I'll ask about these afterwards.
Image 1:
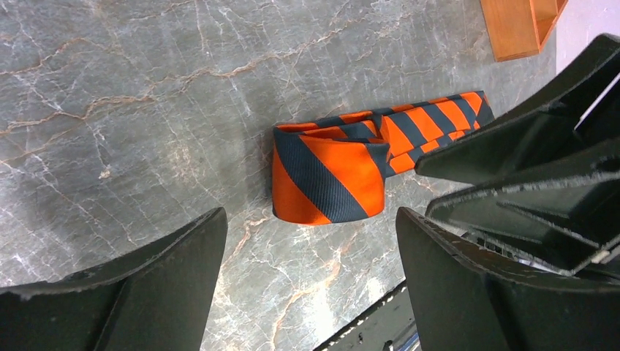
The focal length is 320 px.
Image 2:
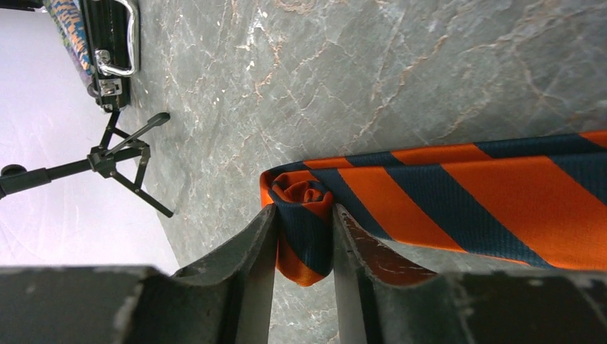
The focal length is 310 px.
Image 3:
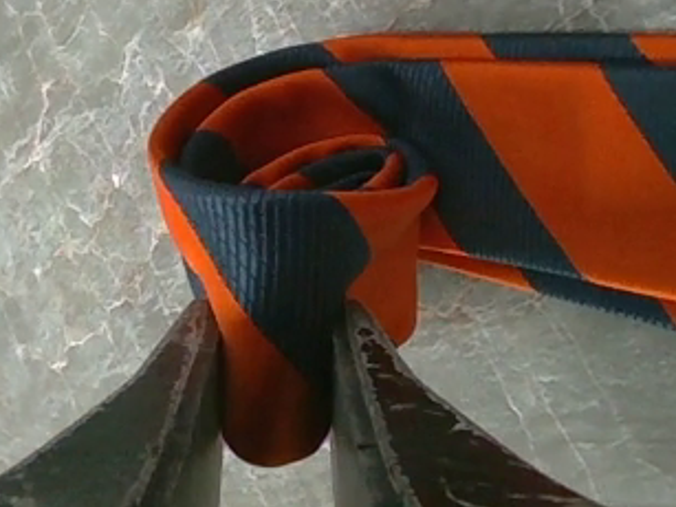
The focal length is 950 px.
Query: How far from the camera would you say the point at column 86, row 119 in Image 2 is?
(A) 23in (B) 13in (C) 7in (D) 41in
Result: A
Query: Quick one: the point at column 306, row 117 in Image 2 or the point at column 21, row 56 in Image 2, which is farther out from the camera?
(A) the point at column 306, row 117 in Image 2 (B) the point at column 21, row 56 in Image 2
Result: B
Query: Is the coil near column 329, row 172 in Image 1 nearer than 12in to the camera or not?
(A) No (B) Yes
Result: B
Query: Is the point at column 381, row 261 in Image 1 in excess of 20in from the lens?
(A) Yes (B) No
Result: B
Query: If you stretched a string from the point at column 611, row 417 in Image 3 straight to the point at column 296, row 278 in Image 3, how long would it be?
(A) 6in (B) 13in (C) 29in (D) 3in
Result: D
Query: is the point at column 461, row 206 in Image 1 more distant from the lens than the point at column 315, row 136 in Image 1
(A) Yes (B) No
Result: B
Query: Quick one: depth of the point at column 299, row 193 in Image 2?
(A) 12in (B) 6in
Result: B
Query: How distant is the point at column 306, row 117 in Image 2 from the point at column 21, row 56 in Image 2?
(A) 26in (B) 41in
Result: A
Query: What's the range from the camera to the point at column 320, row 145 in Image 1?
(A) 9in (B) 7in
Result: B
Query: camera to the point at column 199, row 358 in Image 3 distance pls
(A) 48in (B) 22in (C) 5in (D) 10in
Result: C
